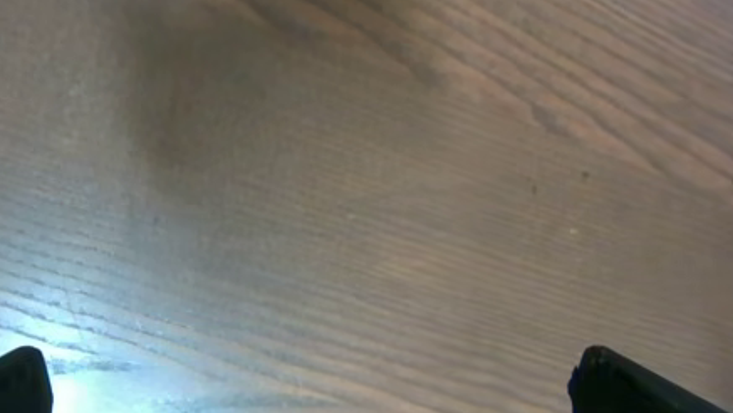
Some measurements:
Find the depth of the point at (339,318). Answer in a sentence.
The camera sees the point at (339,318) at a depth of 0.293 m.
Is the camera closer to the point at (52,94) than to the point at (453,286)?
yes
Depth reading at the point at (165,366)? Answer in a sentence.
Relative to the camera, the point at (165,366) sits at a depth of 0.258 m.
